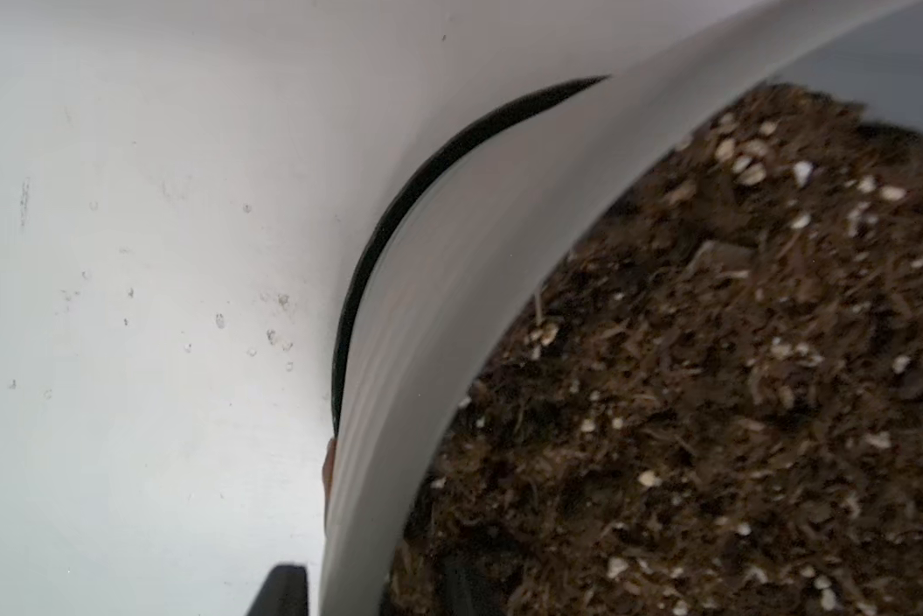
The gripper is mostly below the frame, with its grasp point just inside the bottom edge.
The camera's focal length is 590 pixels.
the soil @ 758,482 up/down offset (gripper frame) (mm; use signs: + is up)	-27
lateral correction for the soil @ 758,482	right
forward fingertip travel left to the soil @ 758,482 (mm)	47
